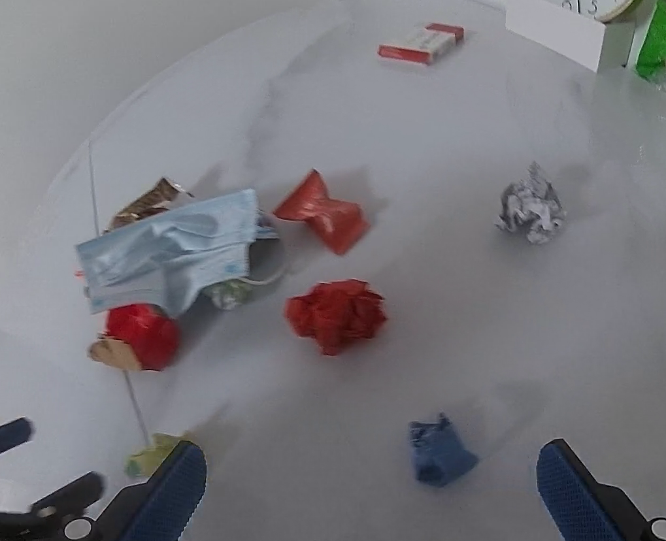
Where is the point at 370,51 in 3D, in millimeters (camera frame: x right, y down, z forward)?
(50, -345, 563)

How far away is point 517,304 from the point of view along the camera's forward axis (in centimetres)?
27.3

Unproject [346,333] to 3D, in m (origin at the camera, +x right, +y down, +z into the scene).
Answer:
(0.009, 0.041, 0.261)

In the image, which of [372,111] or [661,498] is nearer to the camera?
[661,498]

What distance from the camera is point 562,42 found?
0.478 meters

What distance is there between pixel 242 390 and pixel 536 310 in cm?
22.4

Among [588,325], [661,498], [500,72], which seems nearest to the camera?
[661,498]

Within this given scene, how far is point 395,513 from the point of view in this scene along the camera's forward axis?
0.210 meters

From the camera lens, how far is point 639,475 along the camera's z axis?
0.180 metres

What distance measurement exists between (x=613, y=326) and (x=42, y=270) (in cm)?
63.6

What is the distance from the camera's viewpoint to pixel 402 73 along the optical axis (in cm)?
50.1

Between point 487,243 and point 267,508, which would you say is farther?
point 487,243

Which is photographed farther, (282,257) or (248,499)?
(282,257)

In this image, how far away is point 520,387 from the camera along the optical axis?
23.8cm

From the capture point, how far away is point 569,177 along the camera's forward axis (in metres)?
0.338

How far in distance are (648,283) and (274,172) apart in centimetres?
37.2

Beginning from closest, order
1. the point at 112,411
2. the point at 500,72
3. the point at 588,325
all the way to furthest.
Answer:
the point at 588,325, the point at 112,411, the point at 500,72

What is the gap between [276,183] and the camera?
0.408 m

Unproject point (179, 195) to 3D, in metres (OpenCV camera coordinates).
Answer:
(-0.166, -0.084, 0.411)

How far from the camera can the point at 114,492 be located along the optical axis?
25.3cm

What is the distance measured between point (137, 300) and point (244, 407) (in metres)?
0.113

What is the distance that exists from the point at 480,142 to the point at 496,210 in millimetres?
100

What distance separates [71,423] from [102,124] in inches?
23.81
